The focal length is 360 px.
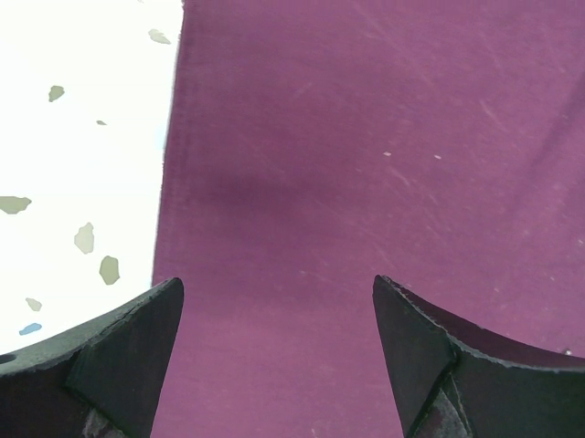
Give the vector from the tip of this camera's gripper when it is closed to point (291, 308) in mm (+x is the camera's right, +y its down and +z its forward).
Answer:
(4, 30, 76)

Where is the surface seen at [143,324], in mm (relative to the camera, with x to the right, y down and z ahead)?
(-47, 31, 107)

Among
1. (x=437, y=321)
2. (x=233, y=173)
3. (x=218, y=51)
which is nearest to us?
(x=437, y=321)

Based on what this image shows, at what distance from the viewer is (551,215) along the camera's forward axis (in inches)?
8.35

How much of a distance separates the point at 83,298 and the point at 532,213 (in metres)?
0.278

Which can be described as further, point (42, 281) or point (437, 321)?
point (42, 281)

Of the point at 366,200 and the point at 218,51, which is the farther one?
the point at 366,200

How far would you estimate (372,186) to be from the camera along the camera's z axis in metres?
0.197

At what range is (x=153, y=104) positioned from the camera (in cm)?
17.7

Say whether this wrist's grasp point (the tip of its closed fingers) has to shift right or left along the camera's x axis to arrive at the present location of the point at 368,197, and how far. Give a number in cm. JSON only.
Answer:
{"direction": "right", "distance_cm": 4.7}

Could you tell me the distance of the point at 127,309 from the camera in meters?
0.105

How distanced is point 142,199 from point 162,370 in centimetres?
10.5

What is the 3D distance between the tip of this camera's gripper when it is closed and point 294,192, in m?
0.062

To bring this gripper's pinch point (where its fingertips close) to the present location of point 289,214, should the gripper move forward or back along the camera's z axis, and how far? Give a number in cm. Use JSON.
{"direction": "forward", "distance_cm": 5.2}

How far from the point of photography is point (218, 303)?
220 millimetres

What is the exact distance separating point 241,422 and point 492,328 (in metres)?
0.192

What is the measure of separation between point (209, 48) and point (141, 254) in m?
0.120

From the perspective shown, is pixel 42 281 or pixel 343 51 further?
pixel 42 281

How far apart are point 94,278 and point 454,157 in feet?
0.724

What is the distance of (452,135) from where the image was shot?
7.45 inches

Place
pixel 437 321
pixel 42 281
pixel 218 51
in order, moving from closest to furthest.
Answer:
pixel 437 321
pixel 218 51
pixel 42 281

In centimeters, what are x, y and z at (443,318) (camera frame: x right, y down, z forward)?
(4.0, 2.6, 9.7)

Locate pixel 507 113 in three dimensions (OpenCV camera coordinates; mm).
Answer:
(111, -57, 187)

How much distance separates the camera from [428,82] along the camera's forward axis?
17.8 cm

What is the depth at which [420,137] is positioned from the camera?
0.188 meters

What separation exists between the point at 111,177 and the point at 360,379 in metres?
0.208

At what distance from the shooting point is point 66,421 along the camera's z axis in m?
0.071
